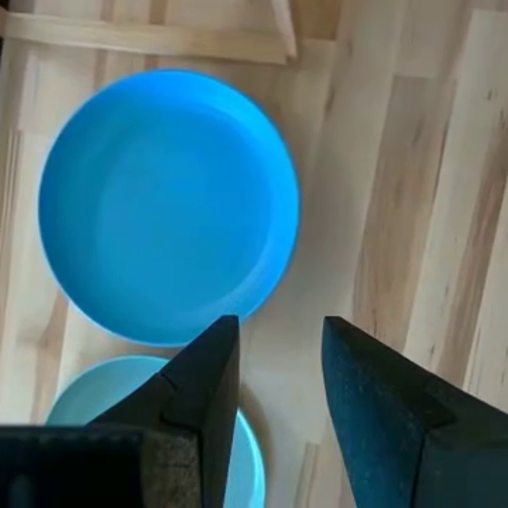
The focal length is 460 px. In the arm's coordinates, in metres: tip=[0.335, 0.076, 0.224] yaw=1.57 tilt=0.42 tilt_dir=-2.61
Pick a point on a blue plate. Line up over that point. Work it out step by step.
Blue plate: at (167, 205)
Going straight down, the gripper lands at: (330, 286)
Offset right in the image ≈ -0.124 m
Offset up in the image ≈ 0.062 m
Image right, in the arm's axes = (cos(yaw), sin(yaw)) = (cos(1.57), sin(1.57)) = (0.001, 1.000)
Image up, in the arm's axes = (-sin(yaw), cos(yaw)) = (-1.000, 0.001)
Move = offset right × image right + offset up × image up = -0.124 × (0.001, 1.000) + 0.062 × (-1.000, 0.001) = (-0.062, -0.124) m
Target = tip + move = (0.335, 0.076) + (-0.062, -0.124) = (0.273, -0.048) m
Distance to move = √((-0.062)² + (-0.124)²) = 0.139 m
Lined up to begin with (within 0.02 m)? 0.139 ≥ 0.02, so no
